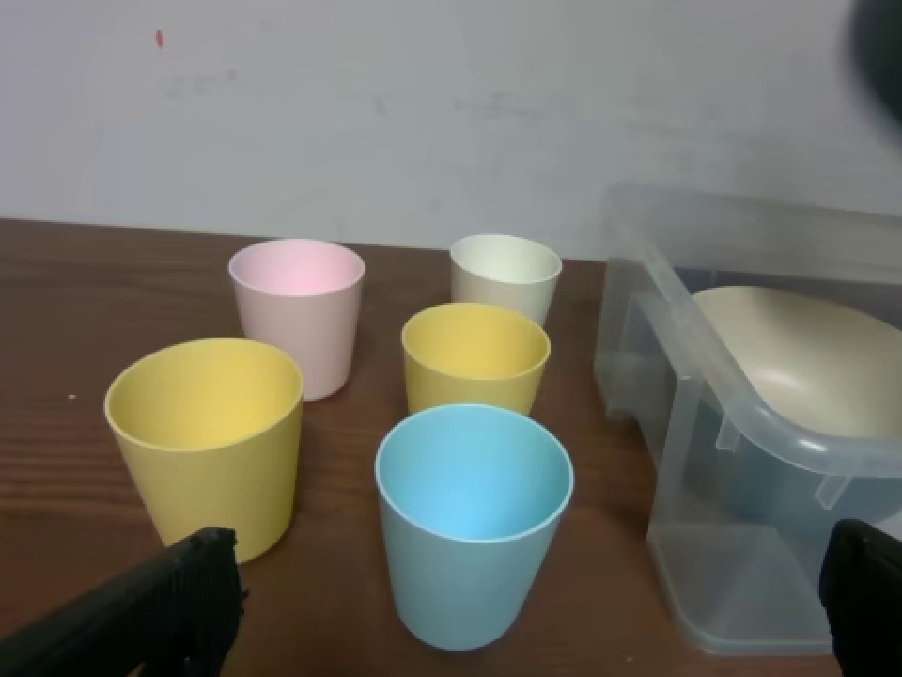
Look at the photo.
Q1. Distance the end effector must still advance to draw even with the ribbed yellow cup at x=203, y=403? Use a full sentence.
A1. Counting only the direction the gripper points, the ribbed yellow cup at x=203, y=403 is ahead of the jaw tips by 178 mm.

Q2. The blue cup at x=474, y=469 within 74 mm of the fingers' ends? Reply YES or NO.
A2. NO

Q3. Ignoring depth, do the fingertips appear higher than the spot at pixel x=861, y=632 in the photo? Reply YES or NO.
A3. YES.

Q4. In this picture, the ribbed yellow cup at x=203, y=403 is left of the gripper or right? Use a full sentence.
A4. In the photo, the ribbed yellow cup at x=203, y=403 is found to the left of the gripper.

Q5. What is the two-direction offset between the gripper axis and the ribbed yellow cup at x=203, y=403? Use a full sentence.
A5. In the gripper's frame, pointing the fingers straight at the ribbed yellow cup at x=203, y=403 calls for a shift of 151 mm to the left and 84 mm down.

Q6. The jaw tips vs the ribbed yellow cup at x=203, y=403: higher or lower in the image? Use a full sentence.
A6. The jaw tips are lower in the image.

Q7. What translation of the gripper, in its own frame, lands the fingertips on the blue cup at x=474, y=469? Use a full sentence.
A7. Measured from the fingertips in the gripper's own frame, the blue cup at x=474, y=469 lies 20 mm to the left, 102 mm down and 151 mm forward.

